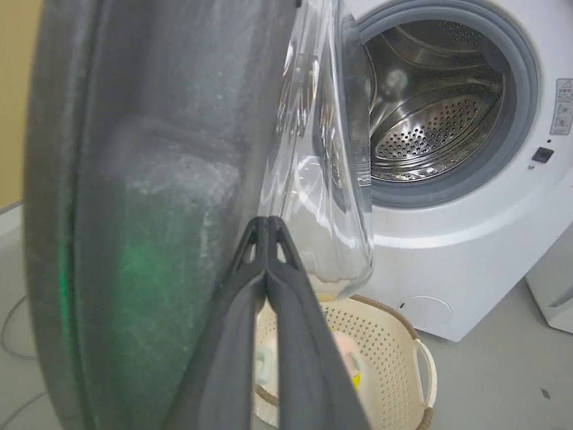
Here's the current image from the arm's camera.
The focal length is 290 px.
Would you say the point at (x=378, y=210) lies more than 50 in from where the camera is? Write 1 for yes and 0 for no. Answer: 0
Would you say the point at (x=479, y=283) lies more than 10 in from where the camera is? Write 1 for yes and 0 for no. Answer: 1
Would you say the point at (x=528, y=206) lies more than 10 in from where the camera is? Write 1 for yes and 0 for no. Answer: 1
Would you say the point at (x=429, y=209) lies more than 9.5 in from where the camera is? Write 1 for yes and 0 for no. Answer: 1
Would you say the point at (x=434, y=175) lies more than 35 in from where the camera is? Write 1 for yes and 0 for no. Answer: 0
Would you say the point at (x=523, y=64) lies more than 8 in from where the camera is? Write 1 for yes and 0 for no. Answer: 1
